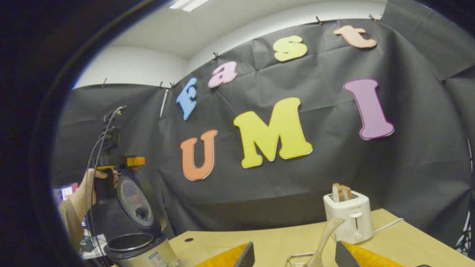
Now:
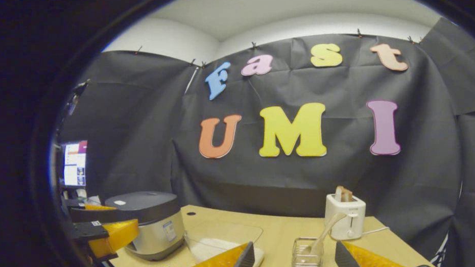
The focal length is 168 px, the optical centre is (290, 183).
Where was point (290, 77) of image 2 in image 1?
[257, 78]
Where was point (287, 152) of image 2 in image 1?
[270, 157]
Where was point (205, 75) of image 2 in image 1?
[175, 96]
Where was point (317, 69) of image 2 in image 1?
[284, 64]
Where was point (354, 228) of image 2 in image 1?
[362, 229]
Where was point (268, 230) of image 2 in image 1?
[267, 245]
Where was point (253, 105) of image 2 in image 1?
[226, 116]
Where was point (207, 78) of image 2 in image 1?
[177, 99]
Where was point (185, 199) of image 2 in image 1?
[184, 226]
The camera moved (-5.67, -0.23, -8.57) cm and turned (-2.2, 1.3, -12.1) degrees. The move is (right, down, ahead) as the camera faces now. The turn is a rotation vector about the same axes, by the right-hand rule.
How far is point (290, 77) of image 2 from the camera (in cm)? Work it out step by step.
In image 1: (257, 78)
Lens distortion: too large to triangulate
Depth by eye ≈ 80.6 cm
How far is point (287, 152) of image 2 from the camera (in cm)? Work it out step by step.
In image 1: (270, 157)
Lens distortion: too large to triangulate
Depth by eye ≈ 83.1 cm
